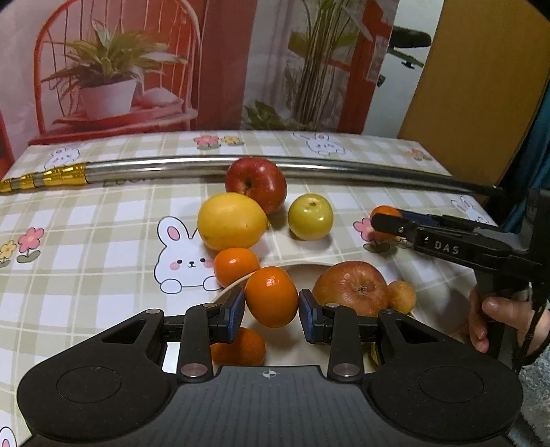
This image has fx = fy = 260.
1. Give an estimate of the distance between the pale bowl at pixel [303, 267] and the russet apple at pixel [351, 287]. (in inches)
2.2
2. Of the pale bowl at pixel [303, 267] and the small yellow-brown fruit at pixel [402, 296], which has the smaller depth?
small yellow-brown fruit
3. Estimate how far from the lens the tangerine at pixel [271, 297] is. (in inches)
5.3
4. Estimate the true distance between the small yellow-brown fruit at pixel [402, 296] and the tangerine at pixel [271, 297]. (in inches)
4.4
